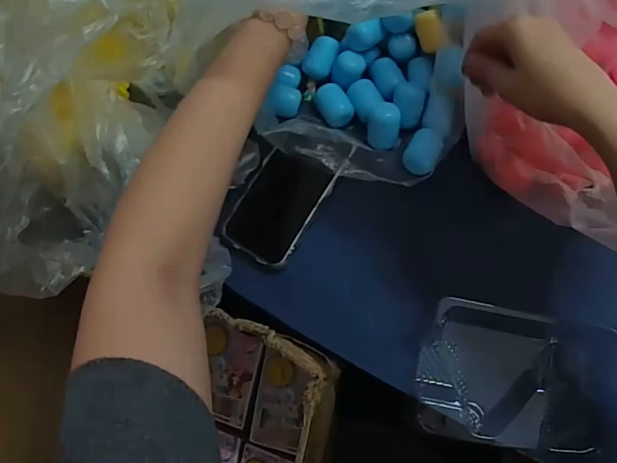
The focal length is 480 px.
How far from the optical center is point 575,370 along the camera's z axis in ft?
1.279

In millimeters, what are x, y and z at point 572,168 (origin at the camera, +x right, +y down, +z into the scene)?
(224, -58, 363)

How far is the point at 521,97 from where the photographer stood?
276 millimetres

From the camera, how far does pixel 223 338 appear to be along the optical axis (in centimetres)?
78.5

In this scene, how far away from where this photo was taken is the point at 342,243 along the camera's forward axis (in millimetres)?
452

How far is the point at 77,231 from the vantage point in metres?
0.487

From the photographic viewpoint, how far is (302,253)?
0.458m

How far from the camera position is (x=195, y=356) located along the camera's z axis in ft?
0.949

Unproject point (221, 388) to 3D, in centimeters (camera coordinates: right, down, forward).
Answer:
(-15.9, 25.9, 77.3)

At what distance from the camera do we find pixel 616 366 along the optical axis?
0.377 meters

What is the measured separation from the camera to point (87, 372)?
232 mm

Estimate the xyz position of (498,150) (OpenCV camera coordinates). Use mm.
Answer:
(164, -73, 389)
